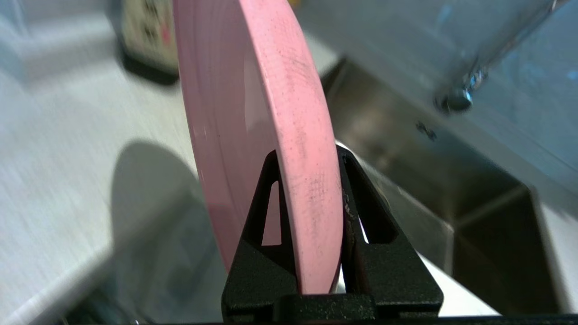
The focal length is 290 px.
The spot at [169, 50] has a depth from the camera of 12.7 inches.
